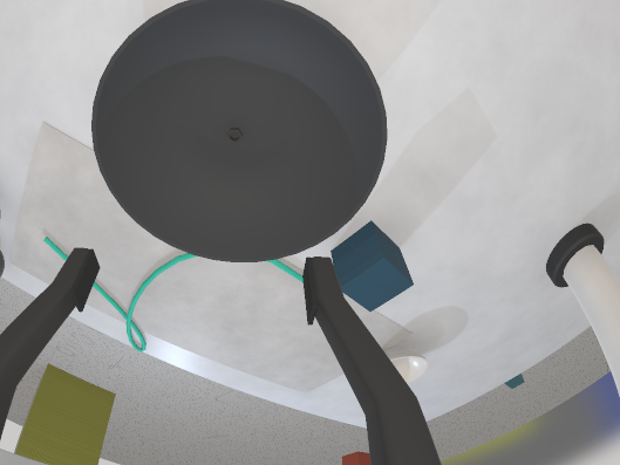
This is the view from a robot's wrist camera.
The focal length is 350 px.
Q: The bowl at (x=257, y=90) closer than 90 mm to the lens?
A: no
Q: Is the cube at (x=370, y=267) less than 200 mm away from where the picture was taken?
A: no
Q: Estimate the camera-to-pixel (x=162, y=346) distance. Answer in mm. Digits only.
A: 401
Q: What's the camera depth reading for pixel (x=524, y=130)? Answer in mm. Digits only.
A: 256
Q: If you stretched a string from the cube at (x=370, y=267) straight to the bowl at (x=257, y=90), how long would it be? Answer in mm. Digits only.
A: 156
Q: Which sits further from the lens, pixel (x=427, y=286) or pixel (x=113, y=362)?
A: pixel (x=113, y=362)
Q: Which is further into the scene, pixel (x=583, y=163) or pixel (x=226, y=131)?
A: pixel (x=583, y=163)
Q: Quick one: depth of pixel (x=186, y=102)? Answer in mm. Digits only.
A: 214
